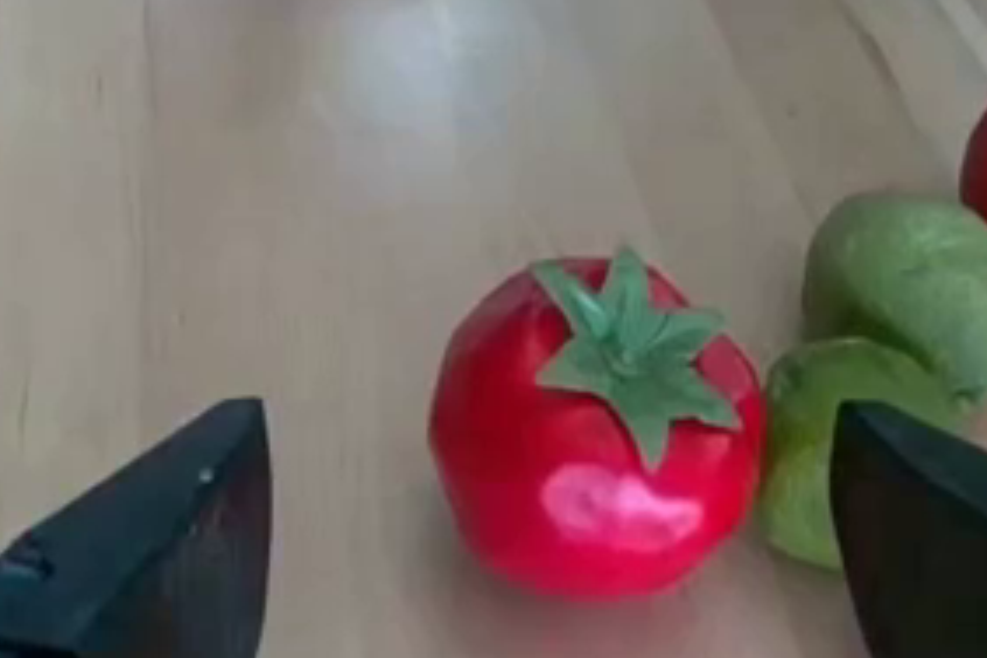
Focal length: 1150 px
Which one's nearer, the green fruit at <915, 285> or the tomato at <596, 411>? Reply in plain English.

Between the green fruit at <915, 285> and the tomato at <596, 411>, the one more in the foreground is the tomato.

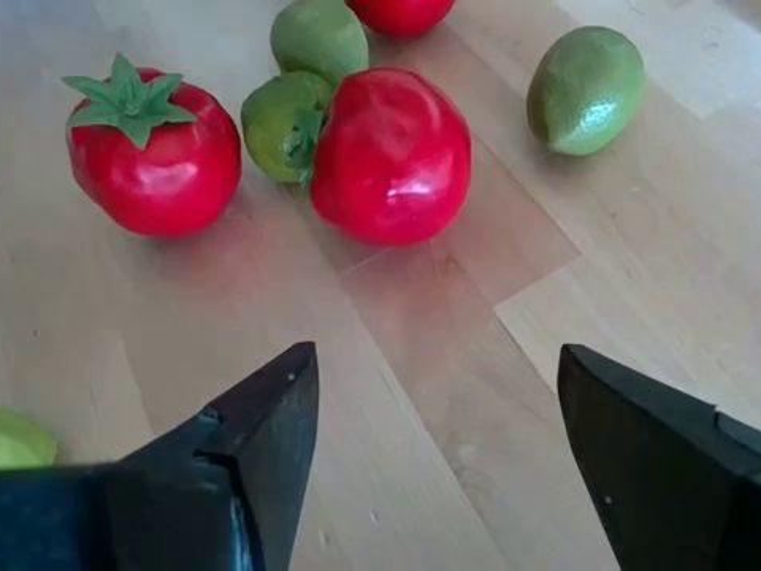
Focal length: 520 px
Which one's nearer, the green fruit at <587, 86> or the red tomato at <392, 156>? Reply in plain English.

Between the green fruit at <587, 86> and the red tomato at <392, 156>, the one more in the foreground is the red tomato.

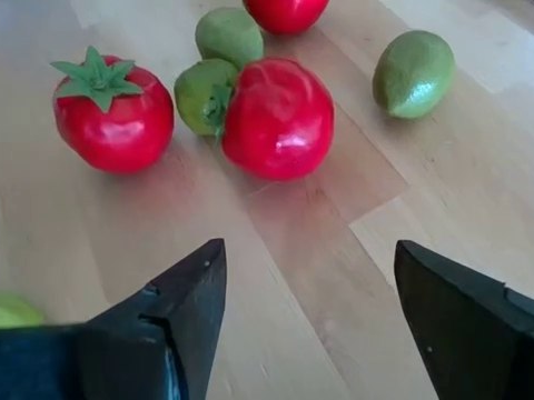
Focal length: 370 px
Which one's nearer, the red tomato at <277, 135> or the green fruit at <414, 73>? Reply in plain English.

Between the red tomato at <277, 135> and the green fruit at <414, 73>, the one more in the foreground is the red tomato.

